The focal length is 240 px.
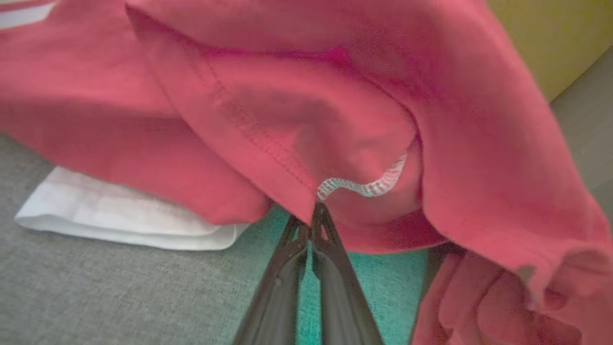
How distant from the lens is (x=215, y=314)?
0.295ft

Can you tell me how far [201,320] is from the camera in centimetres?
8.7

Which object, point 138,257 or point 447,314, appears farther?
point 447,314

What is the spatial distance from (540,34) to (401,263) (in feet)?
1.436

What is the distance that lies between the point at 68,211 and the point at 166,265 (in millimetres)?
40

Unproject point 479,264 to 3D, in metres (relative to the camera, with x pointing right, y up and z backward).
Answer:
(0.090, -0.038, -0.121)

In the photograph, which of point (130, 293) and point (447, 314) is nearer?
point (130, 293)

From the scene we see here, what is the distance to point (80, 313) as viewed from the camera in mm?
75

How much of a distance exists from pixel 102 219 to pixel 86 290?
2.5cm

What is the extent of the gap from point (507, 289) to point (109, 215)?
0.181 meters

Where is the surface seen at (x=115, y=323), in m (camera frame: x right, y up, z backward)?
(-0.065, -0.045, -0.077)

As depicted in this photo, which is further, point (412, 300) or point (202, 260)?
point (412, 300)

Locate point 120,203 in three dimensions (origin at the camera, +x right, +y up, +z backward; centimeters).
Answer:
(-7.6, -0.5, -9.4)

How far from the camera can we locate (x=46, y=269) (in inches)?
3.07

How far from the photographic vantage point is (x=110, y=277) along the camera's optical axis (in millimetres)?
84

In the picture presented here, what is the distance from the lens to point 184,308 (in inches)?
3.44

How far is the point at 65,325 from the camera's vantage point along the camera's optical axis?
72mm

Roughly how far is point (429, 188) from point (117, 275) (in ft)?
0.409

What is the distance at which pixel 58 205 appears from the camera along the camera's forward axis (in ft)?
0.274

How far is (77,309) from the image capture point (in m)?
0.076

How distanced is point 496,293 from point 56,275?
186mm
